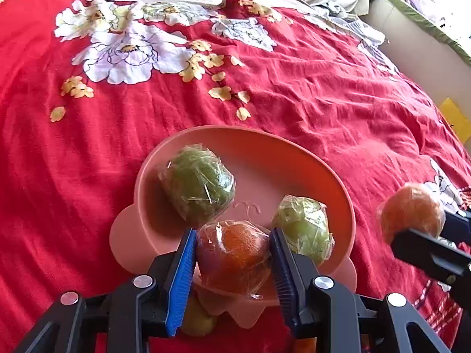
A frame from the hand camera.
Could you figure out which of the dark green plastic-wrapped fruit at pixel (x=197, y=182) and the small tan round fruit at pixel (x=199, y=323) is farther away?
dark green plastic-wrapped fruit

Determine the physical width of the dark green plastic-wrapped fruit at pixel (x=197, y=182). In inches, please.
1.6

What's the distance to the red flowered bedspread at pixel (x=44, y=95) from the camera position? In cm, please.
18.6

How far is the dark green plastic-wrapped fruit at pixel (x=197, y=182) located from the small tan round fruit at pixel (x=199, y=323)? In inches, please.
3.3

